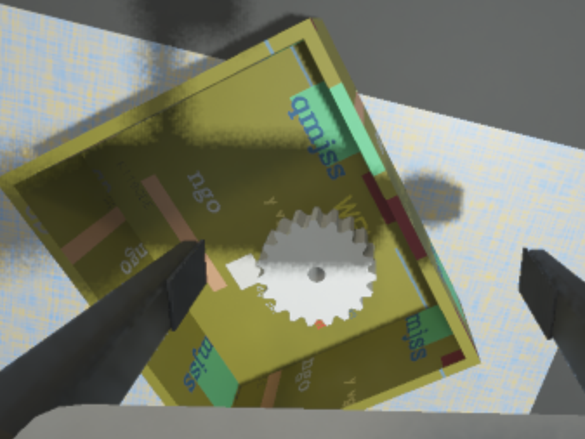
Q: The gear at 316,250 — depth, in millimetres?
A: roughly 206 millimetres
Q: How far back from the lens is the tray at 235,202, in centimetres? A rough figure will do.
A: roughly 22 centimetres
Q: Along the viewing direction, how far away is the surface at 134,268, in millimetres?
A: roughly 223 millimetres
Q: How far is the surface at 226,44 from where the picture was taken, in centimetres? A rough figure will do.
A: roughly 19 centimetres
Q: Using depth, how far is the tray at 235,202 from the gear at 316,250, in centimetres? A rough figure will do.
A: roughly 4 centimetres
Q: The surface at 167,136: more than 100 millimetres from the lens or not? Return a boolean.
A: true
